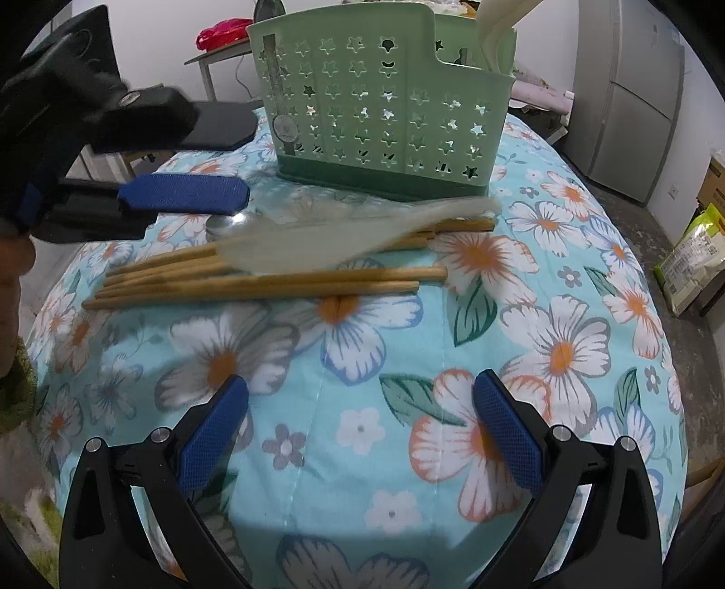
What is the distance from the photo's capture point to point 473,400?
3.92 inches

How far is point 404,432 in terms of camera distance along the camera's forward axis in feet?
0.310

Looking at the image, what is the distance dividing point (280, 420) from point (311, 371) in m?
0.024

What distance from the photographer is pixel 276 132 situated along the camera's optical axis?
18.7cm

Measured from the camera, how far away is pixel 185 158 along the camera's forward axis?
0.292 m

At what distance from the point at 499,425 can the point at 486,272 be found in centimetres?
8.5

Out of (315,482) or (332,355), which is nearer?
(315,482)

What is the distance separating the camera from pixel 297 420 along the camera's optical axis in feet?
0.324

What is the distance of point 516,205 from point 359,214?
0.121 m

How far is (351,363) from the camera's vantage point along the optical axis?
113 millimetres

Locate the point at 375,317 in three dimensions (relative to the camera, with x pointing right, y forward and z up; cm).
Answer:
(0.8, 12.7, -0.8)

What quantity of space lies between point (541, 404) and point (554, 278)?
0.257 feet

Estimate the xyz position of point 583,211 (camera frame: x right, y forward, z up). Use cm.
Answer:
(18.9, 16.9, 7.4)

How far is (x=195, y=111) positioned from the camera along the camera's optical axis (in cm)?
7.8

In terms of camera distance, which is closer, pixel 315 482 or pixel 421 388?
pixel 315 482

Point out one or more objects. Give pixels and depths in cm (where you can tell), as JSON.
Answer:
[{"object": "grey fridge", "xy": [630, 104]}, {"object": "green star-holed holder", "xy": [375, 113], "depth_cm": 14.6}, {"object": "yellow-green bag", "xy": [693, 253]}, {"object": "round table", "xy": [589, 407]}, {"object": "translucent white spoon", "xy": [340, 236]}]

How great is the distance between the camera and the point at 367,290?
0.134 meters

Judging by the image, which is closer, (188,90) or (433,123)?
(433,123)
